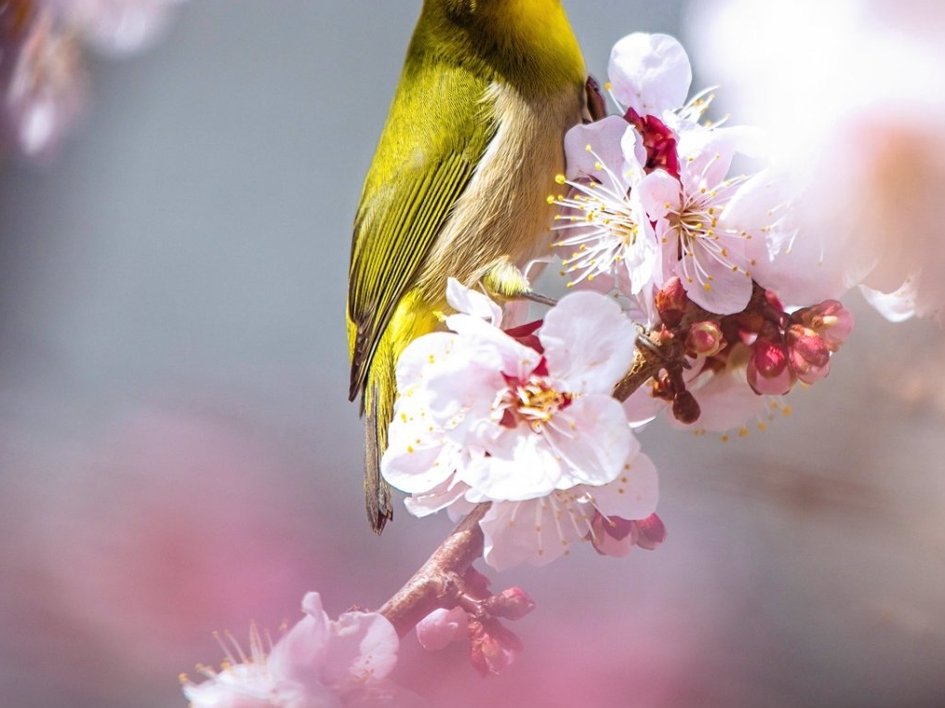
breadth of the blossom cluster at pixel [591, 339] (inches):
1.9
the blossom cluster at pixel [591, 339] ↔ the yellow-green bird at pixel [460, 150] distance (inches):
1.5
